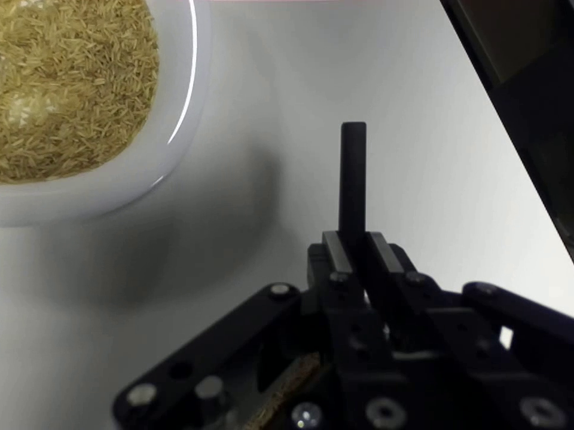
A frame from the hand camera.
d(the spot at (262,45), the spot at (382,331)) (cm): 24.0
d(the spot at (89,214), the spot at (237,370)) (cm): 15.0
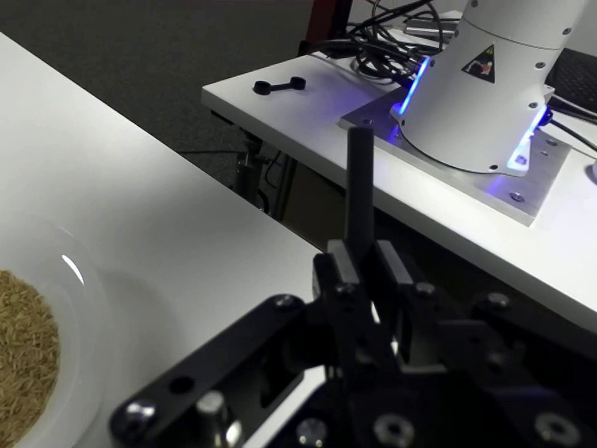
d(the spot at (395,150), the spot at (384,354)) (cm): 47.1
d(the spot at (215,77), the spot at (213,56)) (cm): 30.0
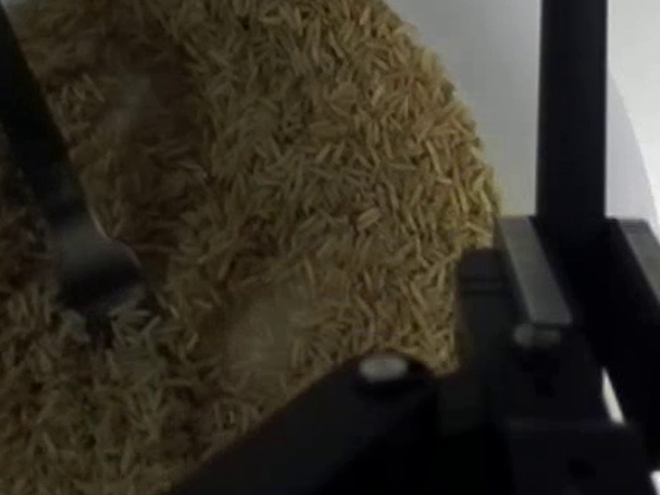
d(the spot at (75,235), the spot at (516,408)) (cm): 18.8
d(the spot at (13,35), the spot at (119,368)) (cm): 8.9
